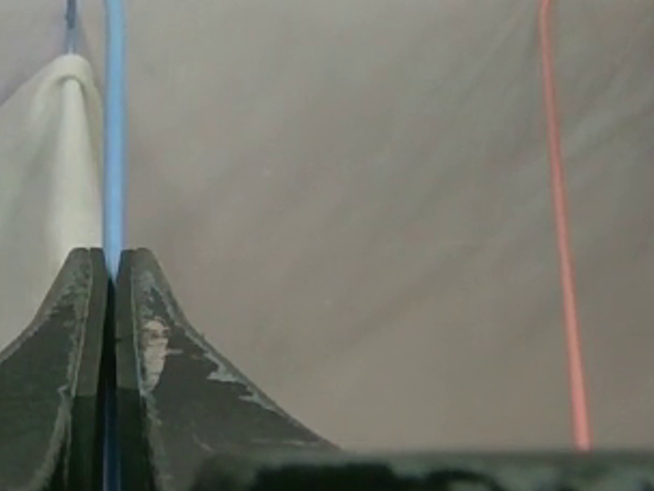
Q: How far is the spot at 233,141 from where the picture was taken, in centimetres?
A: 45.7 centimetres, roughly.
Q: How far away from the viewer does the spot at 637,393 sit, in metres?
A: Looks like 0.675 metres.
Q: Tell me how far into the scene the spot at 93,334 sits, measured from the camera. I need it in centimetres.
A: About 10.5 centimetres.
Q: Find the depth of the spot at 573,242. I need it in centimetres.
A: The camera is 57.0 centimetres from the spot at 573,242.
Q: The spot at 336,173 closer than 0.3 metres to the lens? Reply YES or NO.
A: NO
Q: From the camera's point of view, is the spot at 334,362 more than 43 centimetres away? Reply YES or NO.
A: YES
